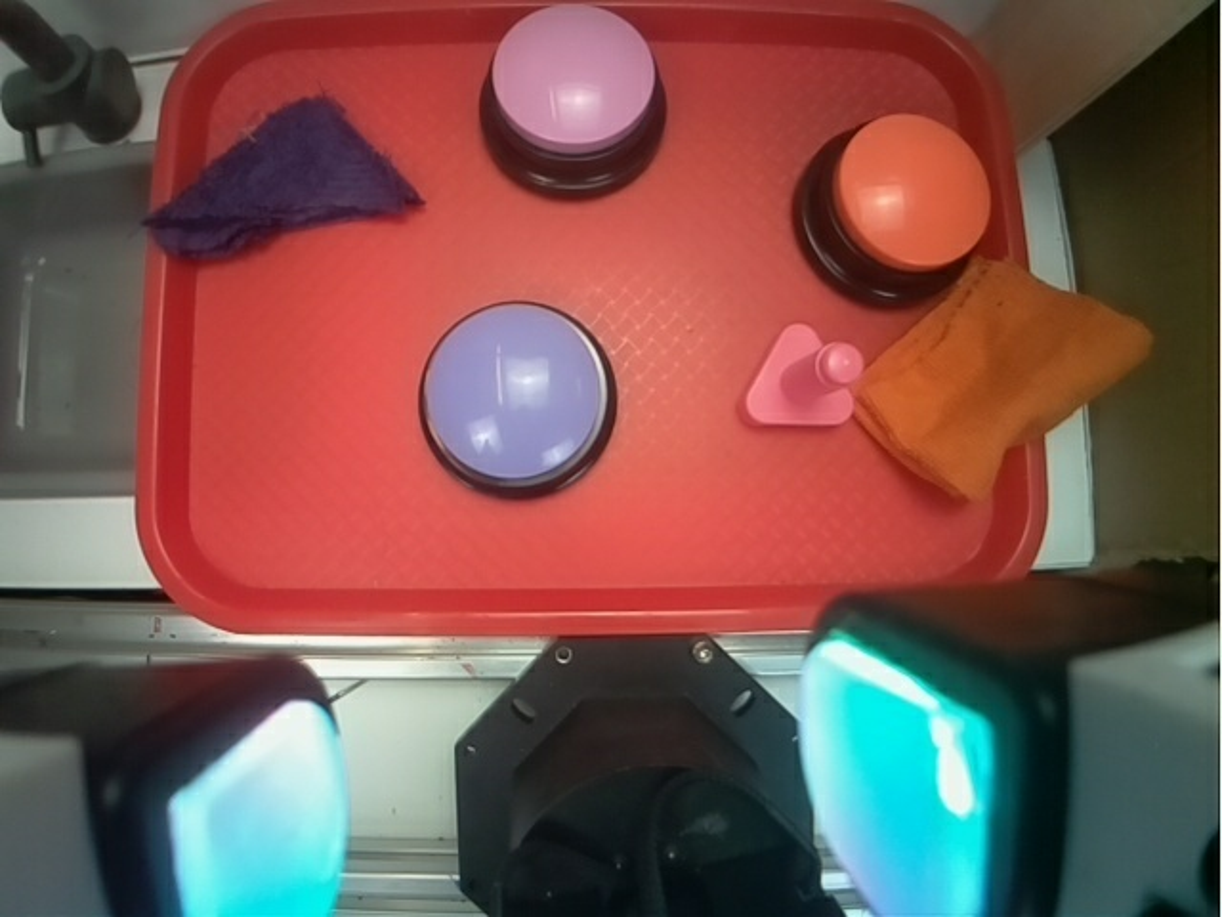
How wide do my fingers need to spread to hold the blue button at <514, 396> (mm)?
Answer: 78 mm
need width of the orange button at <913, 190>
[mm]
Answer: 70 mm
What depth does the camera see the red tray at <575, 602> at (mm)?
Answer: 275 mm
